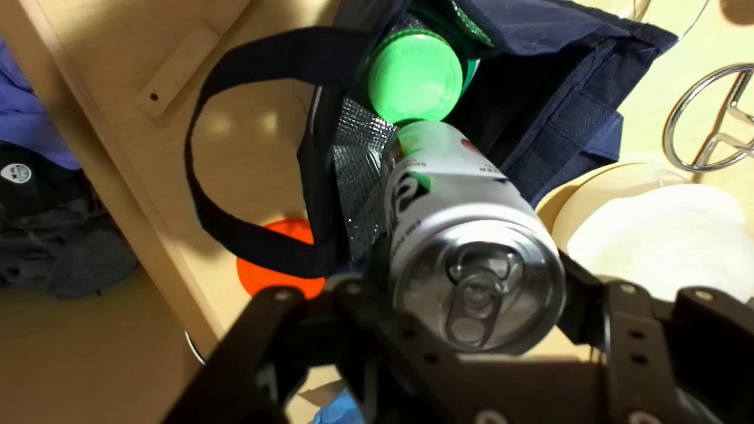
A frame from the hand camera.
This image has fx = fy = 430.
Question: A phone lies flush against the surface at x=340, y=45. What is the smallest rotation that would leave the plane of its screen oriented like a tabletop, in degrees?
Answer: 15

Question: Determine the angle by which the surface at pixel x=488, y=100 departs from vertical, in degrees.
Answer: 14

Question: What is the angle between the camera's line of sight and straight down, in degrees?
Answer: 34

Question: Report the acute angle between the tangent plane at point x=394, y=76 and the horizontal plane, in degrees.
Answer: 2

